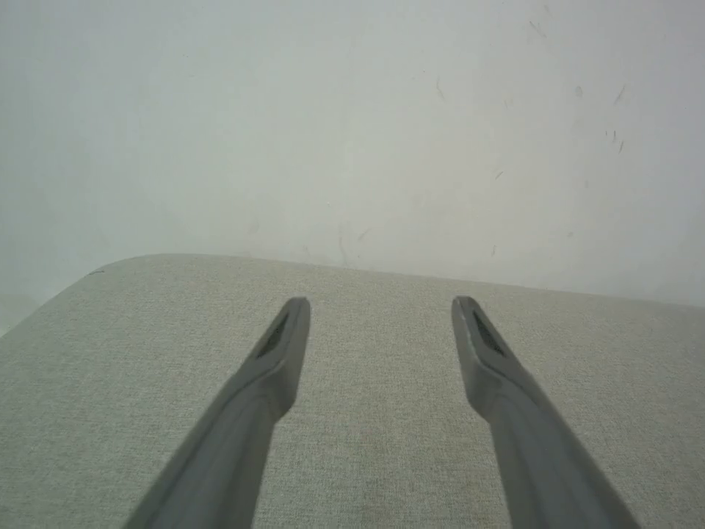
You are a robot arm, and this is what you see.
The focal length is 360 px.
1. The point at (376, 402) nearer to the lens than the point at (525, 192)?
Yep.
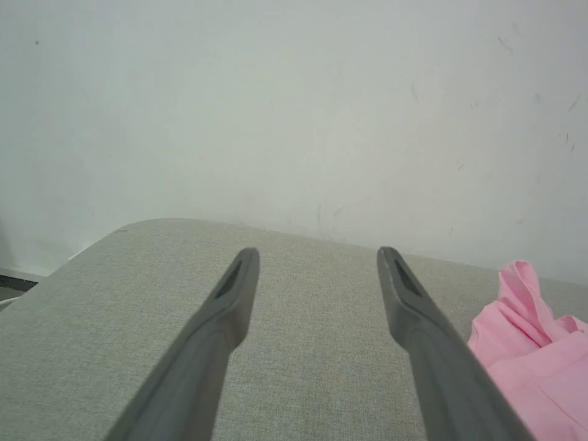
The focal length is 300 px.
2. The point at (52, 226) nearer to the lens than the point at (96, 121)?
Nope.
